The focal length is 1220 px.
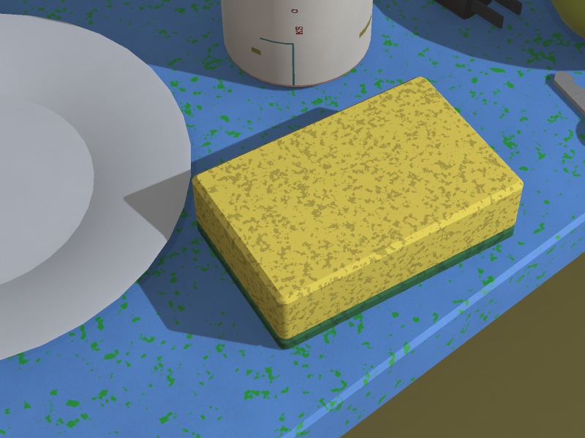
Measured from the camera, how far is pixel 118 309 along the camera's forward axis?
0.46 meters

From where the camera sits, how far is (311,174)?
18.04 inches

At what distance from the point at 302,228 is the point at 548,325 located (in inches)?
44.84

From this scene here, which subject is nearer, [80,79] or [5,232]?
[5,232]

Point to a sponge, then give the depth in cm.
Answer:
(355, 209), 44.8 cm

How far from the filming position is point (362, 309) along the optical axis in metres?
0.46

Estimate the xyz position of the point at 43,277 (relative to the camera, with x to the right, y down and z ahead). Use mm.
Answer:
(-94, 22, 460)

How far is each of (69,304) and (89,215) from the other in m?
0.05

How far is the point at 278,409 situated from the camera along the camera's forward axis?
1.418 feet

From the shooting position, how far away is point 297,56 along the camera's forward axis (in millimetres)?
513

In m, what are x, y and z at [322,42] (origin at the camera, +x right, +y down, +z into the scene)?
(0.012, -0.074, 0.509)

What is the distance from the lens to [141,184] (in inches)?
19.05

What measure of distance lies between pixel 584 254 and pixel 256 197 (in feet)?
3.98

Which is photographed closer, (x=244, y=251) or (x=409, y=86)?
(x=244, y=251)

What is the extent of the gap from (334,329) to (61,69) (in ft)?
0.57

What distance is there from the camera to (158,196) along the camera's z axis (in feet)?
1.57

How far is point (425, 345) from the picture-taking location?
1.497ft
